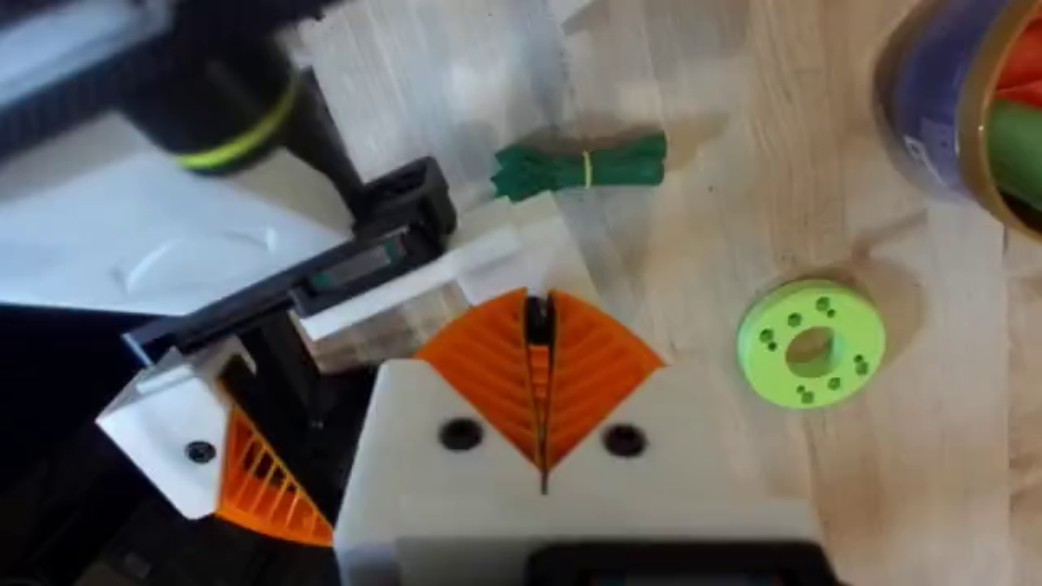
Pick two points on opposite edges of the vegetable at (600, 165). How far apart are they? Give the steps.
Actual size: about 9.4 cm
Edge pixels: (495, 173), (664, 161)
Size in pixels = sqrt((664 - 495)^2 + (173 - 161)^2) = 169 px
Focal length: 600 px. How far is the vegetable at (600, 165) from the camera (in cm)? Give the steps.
Depth = focal length * actual size / size in pixels = 600 * 9.4 / 169 = 33.4 cm
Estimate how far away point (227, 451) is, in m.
0.222
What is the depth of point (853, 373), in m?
0.384
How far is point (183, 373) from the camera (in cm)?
20.6
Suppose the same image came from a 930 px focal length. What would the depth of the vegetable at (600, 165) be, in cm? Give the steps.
Depth = focal length * actual size / size in pixels = 930 * 9.4 / 169 = 51.7 cm
